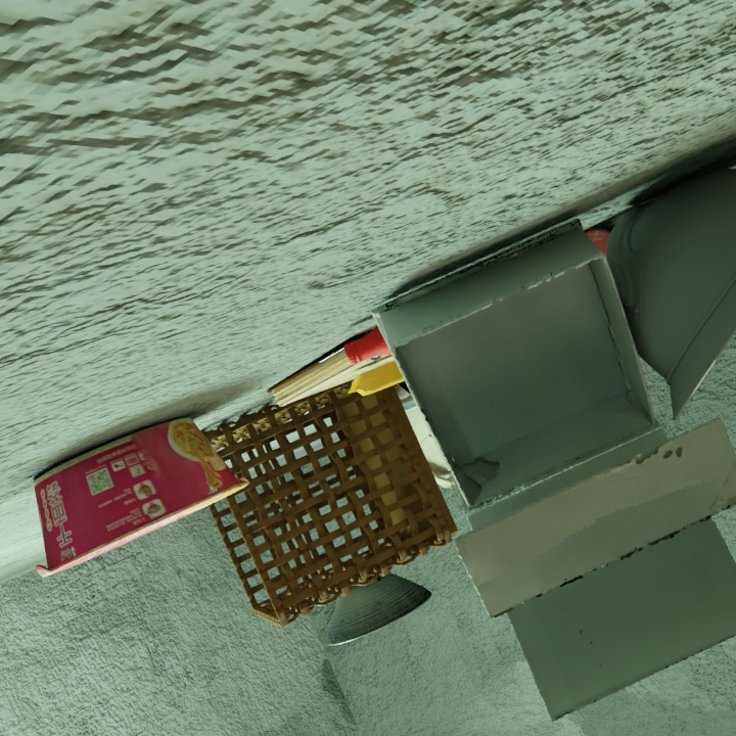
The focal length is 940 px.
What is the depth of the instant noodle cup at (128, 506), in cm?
80.0
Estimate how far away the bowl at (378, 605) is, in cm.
112.5
